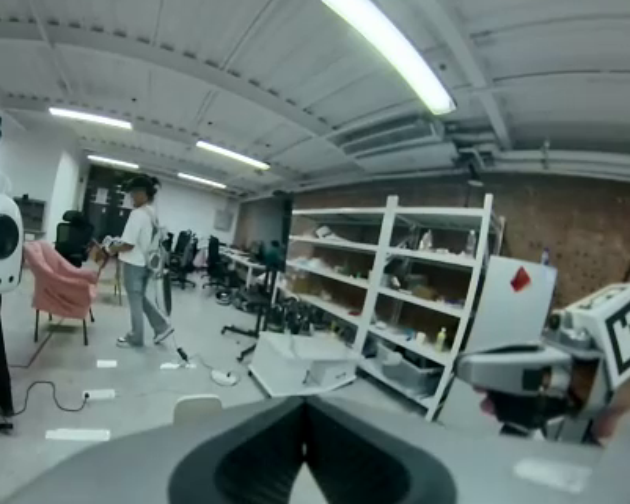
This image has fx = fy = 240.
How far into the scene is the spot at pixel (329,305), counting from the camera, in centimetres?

316.8

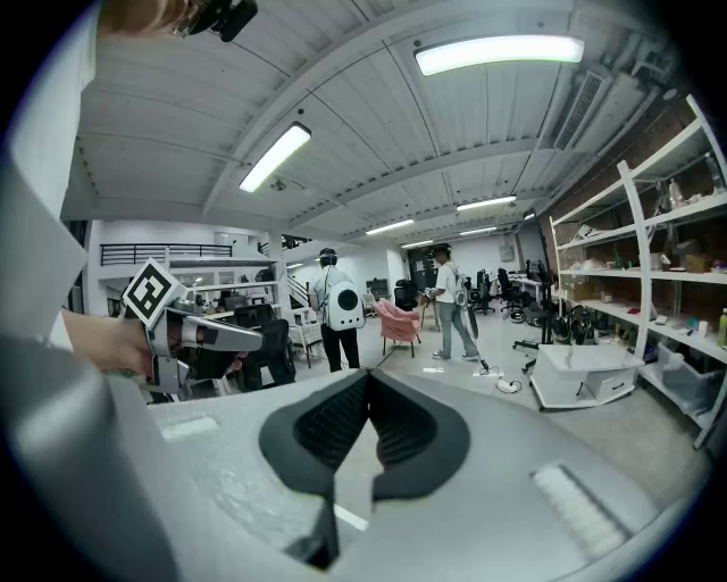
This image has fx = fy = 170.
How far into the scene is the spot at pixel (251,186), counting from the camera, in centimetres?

168.8

